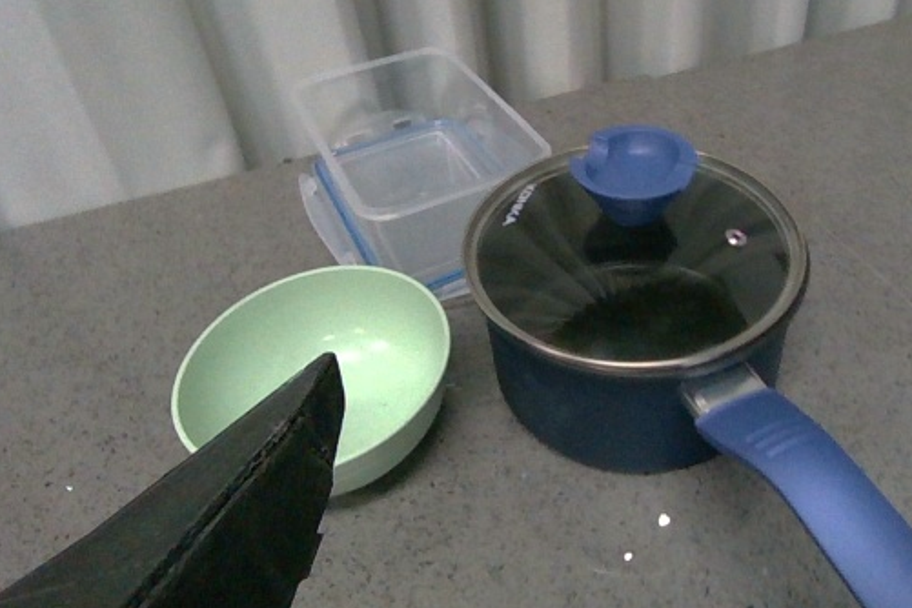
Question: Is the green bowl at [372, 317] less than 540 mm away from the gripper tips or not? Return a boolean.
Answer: True

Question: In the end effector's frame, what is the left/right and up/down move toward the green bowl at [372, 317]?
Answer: Left by 119 mm, down by 191 mm

